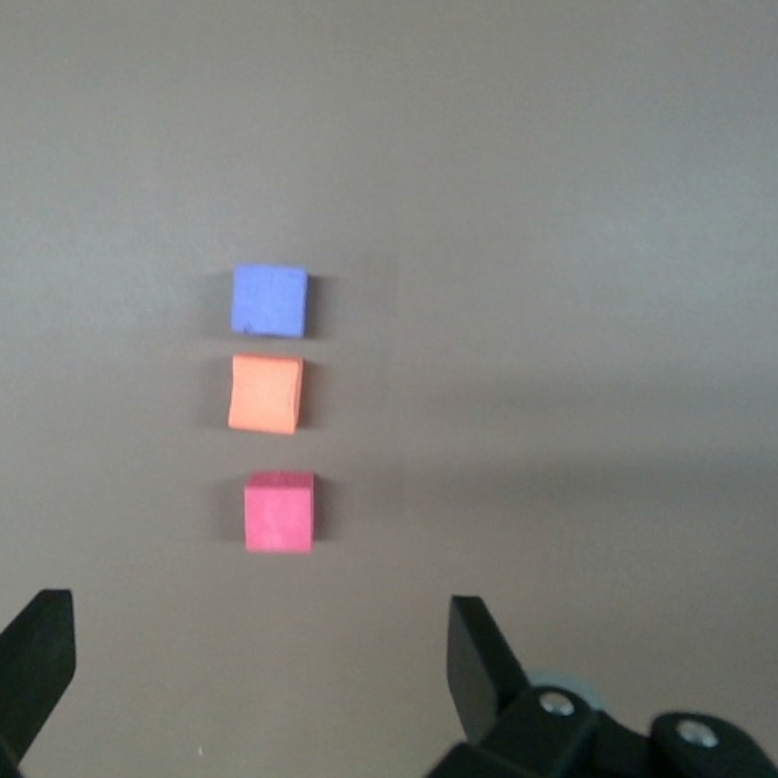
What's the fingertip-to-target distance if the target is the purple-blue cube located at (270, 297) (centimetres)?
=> The distance from the fingertips to the purple-blue cube located at (270, 297) is 41.5 centimetres.
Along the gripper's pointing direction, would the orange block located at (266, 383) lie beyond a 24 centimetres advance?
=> yes
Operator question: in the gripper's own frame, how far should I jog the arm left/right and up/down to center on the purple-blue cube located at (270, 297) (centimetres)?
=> The sideways and vertical offset from the gripper's axis to the purple-blue cube located at (270, 297) is 1.8 centimetres to the left and 10.8 centimetres up.
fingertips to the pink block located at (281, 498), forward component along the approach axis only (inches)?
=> The pink block located at (281, 498) lies ahead of the gripper tips, along the gripper axis, by 15.9 inches.
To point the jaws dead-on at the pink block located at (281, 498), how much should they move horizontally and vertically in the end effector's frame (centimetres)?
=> The in-plane displacement from the gripper axis to the pink block located at (281, 498) amounts to 0.9 centimetres to the left and 7.0 centimetres down.
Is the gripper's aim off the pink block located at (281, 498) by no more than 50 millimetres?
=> no
